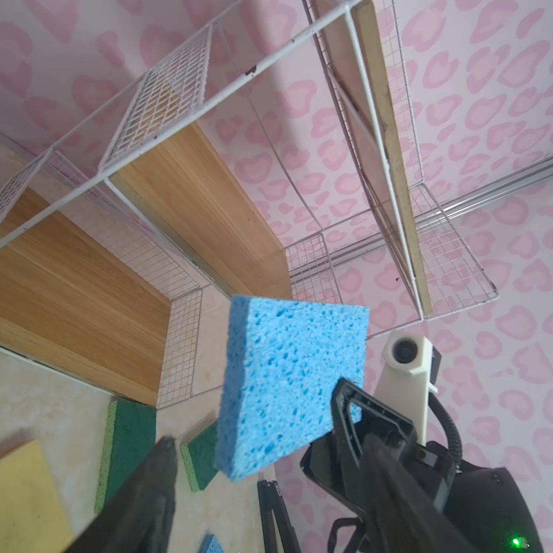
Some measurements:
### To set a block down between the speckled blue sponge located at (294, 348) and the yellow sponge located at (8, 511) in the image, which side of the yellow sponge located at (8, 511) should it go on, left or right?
Right

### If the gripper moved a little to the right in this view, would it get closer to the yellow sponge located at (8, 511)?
No

